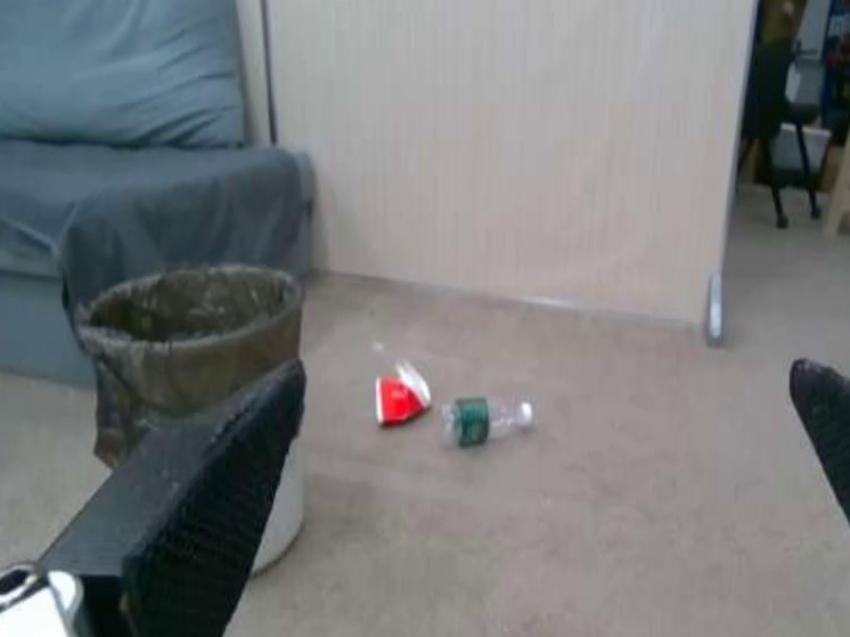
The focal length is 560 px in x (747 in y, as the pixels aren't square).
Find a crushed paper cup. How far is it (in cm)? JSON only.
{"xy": [402, 399], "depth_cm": 102.9}
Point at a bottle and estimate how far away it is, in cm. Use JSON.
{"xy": [471, 419], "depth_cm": 93.9}
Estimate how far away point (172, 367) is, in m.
0.562
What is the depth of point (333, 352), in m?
1.249
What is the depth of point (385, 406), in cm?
101.4
